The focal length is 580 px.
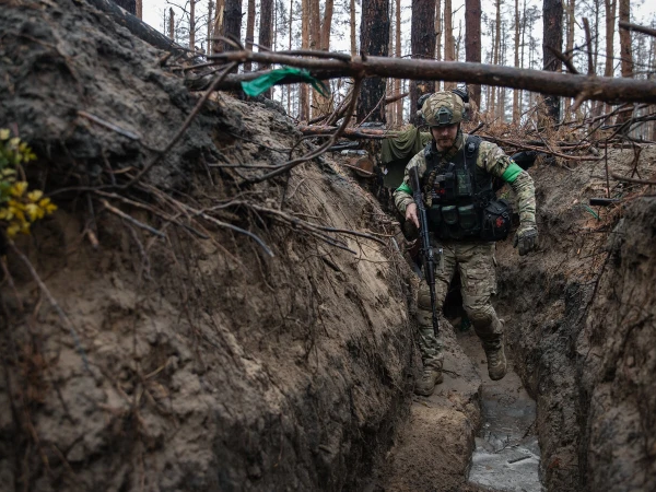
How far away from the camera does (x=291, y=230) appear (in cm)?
394

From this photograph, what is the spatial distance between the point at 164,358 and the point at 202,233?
0.71m

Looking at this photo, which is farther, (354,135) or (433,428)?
(354,135)

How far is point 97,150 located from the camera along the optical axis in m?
2.72

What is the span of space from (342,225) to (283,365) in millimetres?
2277

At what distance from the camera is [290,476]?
3145 millimetres

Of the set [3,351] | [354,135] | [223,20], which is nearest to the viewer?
[3,351]

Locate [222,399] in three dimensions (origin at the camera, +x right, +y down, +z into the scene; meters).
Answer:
(-0.50, 0.73, 2.77)

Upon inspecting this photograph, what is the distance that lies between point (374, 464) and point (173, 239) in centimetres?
239

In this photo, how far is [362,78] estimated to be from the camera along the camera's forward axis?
3452 millimetres

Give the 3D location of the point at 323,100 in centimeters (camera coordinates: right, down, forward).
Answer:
(-8, -239, 954)

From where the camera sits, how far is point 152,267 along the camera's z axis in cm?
284

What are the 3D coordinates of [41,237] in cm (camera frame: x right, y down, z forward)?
(-127, -4, 259)

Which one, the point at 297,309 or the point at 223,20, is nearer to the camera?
the point at 297,309

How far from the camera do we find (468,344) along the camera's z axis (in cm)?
800

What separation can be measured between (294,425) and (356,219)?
3278 millimetres

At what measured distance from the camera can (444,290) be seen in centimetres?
602

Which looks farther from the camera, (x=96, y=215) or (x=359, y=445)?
(x=359, y=445)

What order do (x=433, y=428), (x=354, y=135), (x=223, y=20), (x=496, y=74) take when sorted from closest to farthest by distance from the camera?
1. (x=496, y=74)
2. (x=433, y=428)
3. (x=354, y=135)
4. (x=223, y=20)

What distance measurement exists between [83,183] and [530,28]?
34.3 m

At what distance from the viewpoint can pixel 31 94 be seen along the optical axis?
265cm

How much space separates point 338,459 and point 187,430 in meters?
1.37

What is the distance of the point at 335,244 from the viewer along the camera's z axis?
146 inches
